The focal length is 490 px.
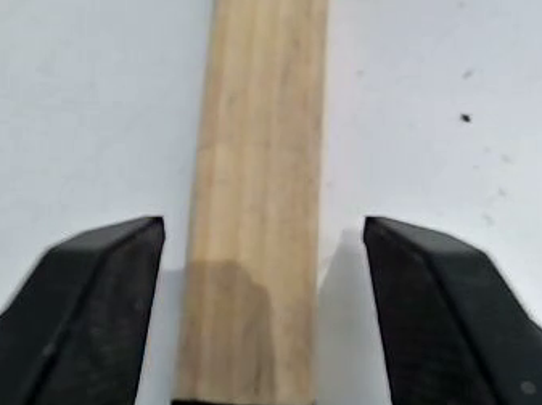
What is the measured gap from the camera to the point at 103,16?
0.134 meters

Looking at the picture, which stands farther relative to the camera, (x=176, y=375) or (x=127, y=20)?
(x=127, y=20)

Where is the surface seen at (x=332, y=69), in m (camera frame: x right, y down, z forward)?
(0.015, -0.033, 0.122)

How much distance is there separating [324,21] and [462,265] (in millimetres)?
68

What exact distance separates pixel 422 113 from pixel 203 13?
0.062m

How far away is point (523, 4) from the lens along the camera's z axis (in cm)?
12.0

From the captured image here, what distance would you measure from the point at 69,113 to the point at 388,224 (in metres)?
0.088

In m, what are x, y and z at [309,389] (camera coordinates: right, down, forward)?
(0.007, 0.035, 0.092)

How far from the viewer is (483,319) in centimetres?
6.2

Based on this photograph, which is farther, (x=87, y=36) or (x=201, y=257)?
(x=87, y=36)

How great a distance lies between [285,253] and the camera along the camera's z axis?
0.329ft

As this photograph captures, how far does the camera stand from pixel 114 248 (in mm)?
76

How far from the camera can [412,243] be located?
79 millimetres

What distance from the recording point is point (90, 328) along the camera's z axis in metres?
0.065

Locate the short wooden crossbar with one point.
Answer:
(258, 127)

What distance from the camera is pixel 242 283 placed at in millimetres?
99

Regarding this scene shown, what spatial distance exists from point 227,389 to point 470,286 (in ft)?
0.164
